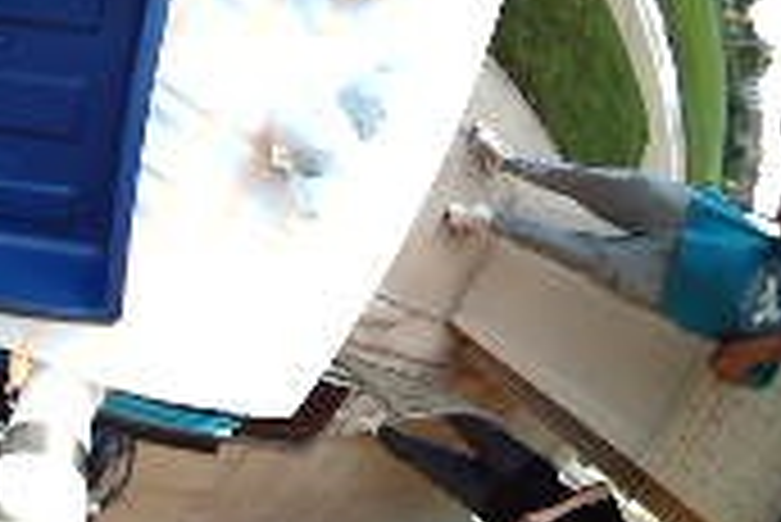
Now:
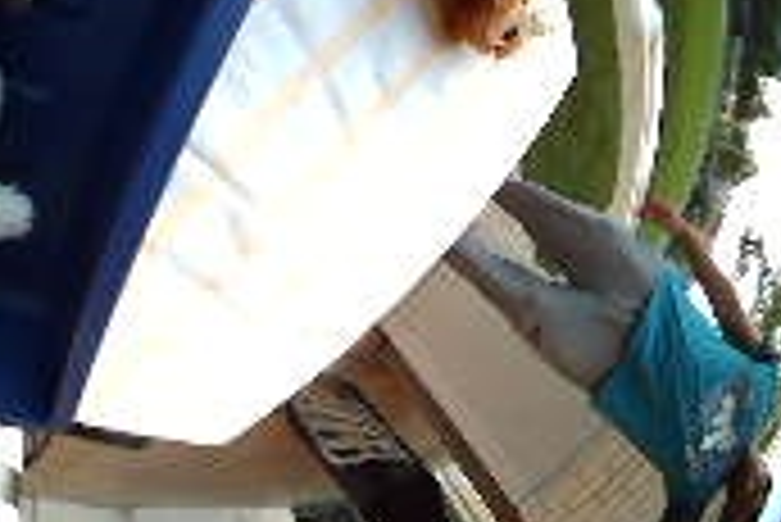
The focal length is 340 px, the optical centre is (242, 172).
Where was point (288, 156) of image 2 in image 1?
[256, 95]
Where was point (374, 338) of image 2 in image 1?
[451, 339]
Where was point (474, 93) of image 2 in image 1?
[392, 13]
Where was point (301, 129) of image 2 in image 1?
[260, 73]
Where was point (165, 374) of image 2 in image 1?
[211, 322]
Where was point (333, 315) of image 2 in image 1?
[351, 241]
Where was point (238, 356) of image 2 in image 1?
[273, 294]
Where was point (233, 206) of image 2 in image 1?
[226, 141]
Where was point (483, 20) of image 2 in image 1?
out of view
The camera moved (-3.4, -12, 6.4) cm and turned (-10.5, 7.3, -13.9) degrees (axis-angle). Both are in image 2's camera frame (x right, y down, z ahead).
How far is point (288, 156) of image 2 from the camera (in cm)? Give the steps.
Same point in image 1: (256, 95)
Lens distortion: small
Without the rotation = (256, 95) rotated by (10.5, -7.3, 13.9) degrees = (240, 27)
Disparity in y = 27 - 156 = -129 px
Pixels from centre = 27 - 172 = -145 px
Depth = (focal length × move down - pixels from centre × move ahead) / disparity = (340 × (-12) - (-145) × 6.4) / (-129) = (-4080 - (-928)) / (-129) = -3152 / (-129) = 24.4 cm
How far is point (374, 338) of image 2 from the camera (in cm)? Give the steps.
Same point in image 1: (451, 339)
Lens distortion: too large to triangulate
Depth ≈ 176.2 cm
